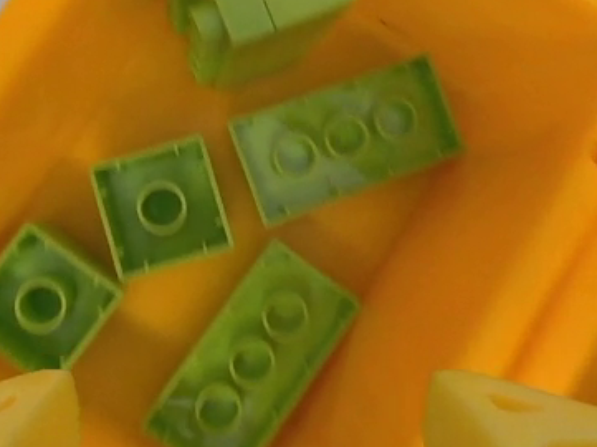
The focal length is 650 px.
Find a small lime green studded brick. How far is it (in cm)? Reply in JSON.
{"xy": [45, 298], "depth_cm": 17.0}
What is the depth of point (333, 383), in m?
0.178
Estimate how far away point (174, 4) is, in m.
0.165
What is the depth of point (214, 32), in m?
0.140
